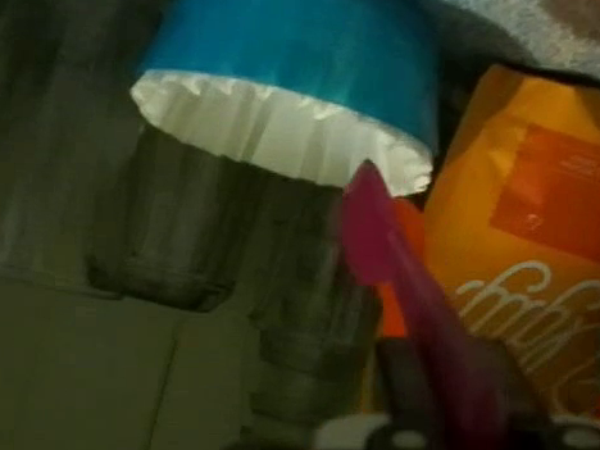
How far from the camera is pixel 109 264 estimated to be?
16.03 inches

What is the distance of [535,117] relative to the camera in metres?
0.379

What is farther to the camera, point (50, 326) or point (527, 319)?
point (50, 326)

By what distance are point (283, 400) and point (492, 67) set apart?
225 mm

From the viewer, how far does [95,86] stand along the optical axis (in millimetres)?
391

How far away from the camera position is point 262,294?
527mm

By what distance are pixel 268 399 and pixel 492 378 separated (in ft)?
1.267

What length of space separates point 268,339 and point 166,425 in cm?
10.4

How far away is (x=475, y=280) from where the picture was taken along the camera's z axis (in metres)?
0.392

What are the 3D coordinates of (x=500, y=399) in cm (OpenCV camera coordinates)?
(3.0, 2.7, 14.2)

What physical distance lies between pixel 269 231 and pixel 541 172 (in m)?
0.183

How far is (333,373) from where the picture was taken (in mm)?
511

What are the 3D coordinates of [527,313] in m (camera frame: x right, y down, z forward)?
(0.095, 0.037, 0.395)

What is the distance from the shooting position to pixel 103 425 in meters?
0.571

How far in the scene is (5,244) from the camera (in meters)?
0.388

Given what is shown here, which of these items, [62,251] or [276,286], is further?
[276,286]

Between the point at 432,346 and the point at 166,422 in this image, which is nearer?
the point at 432,346
